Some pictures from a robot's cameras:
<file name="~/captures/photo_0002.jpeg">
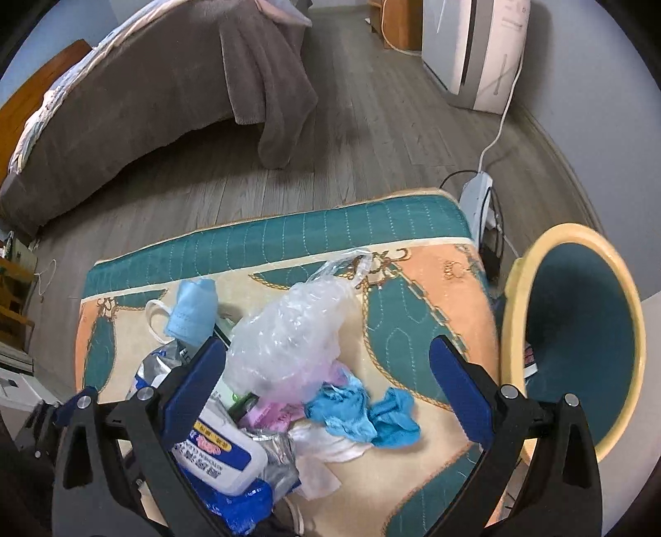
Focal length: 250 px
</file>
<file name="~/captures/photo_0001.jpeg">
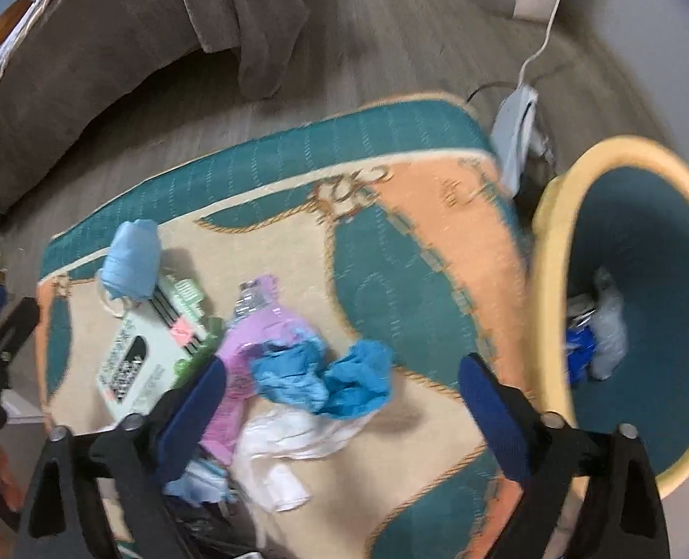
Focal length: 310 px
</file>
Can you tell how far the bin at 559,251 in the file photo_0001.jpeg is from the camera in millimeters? 128 mm
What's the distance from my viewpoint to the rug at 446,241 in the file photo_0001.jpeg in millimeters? 167 mm
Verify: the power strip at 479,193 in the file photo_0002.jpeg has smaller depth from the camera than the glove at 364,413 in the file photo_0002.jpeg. No
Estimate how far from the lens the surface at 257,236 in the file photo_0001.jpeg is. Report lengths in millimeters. 192 mm
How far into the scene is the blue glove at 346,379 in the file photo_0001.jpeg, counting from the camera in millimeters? 128 mm
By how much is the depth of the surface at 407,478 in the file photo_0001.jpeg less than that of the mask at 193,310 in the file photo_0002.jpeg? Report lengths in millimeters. 22 mm
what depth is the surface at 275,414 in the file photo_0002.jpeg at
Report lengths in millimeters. 166 mm
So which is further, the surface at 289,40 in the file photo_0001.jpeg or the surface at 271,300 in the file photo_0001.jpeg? The surface at 289,40 in the file photo_0001.jpeg
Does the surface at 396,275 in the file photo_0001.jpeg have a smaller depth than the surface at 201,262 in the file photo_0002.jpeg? Yes
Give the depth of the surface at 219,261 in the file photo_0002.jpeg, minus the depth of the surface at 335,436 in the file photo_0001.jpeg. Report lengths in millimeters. 72 mm
